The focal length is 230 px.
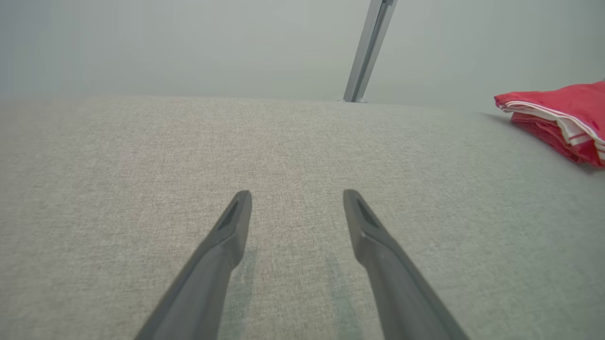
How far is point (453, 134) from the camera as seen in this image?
0.294m

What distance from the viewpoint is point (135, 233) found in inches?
5.24

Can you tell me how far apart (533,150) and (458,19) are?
0.461 metres

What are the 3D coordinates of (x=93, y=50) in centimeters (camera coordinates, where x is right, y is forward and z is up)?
(-41.0, 43.8, 22.6)

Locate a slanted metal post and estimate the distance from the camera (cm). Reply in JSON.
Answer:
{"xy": [368, 52], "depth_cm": 58.8}

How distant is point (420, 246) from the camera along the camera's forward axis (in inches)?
6.01

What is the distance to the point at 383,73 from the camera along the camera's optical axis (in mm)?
643

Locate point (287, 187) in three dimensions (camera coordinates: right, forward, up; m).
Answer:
(-0.011, 0.177, -0.017)

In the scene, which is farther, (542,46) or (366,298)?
(542,46)

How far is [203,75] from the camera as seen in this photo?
52.0cm

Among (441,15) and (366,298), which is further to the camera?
(441,15)

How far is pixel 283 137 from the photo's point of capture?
231 millimetres

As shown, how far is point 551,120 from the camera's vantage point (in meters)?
0.317

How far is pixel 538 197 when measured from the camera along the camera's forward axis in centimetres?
21.4

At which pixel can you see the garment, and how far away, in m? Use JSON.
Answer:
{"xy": [559, 116], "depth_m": 0.305}

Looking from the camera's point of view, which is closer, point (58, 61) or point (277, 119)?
point (277, 119)

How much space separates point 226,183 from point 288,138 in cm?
8.3

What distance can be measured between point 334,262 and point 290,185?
0.065 meters

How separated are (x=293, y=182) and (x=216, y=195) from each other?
0.057 metres
